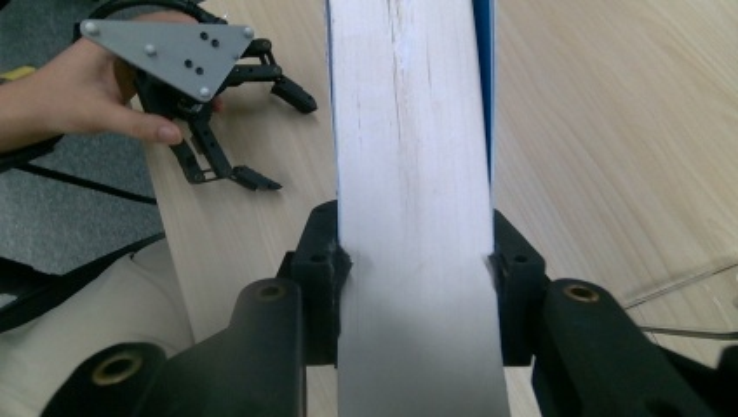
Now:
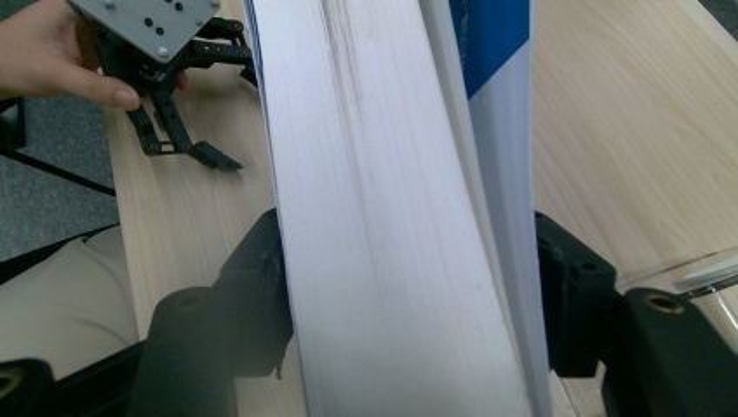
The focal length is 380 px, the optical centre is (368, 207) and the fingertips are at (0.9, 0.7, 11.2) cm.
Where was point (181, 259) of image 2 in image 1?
[229, 275]
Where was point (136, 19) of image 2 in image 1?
[177, 63]
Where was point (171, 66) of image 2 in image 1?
[210, 101]
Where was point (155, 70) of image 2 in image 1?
[194, 103]
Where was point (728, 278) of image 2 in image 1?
out of view
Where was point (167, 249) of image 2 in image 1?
[216, 269]
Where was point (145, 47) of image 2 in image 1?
[187, 89]
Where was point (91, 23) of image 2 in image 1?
[131, 66]
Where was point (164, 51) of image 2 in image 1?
[206, 91]
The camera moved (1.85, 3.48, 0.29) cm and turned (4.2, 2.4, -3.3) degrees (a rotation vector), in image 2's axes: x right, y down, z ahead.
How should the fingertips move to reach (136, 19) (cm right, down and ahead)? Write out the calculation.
Same point in image 1: (177, 63)
Lens distortion: small
Without the rotation = (177, 63) rotated by (-4.2, -2.4, 3.3) degrees = (170, 80)
Disparity in y = 80 - 19 = 61 px
Pixels from centre = 80 - 207 = -127 px
Depth = (focal length * move down - pixels from centre * move ahead) / disparity = (380 * 3.48 - (-127) * 0.29) / 61 = (1322.4 - (-36.83)) / 61 = 1359.23 / 61 = 22.3 cm
Right of the camera ≈ -13.8 cm
Down from the camera ≈ -11.2 cm
Offset = (right, down, depth) - fingertips = (-13.8, -11.2, 22.3) - (0.9, 0.7, 11.2) = (-14.7, -11.9, 11.1) cm
If I closed now, would that point be between the fingertips? no
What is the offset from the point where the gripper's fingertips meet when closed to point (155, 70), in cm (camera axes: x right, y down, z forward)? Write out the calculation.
Same point in image 1: (194, 103)
Lens distortion: small
Without the rotation = (194, 103) rotated by (-4.2, -2.4, 3.3) degrees = (183, 120)
Disparity in y = 120 - 70 = 50 px
Pixels from centre = 120 - 207 = -87 px
Depth = (focal length * move down - pixels from centre * move ahead) / disparity = (380 * 3.48 - (-87) * 0.29) / 50 = (1322.4 - (-25.23)) / 50 = 1347.63 / 50 = 27.0 cm
Right of the camera ≈ -15.3 cm
Down from the camera ≈ -9.9 cm
Offset = (right, down, depth) - fingertips = (-15.3, -9.9, 27.0) - (0.9, 0.7, 11.2) = (-16.2, -10.6, 15.8) cm
If I closed now, would that point be between the fingertips? no
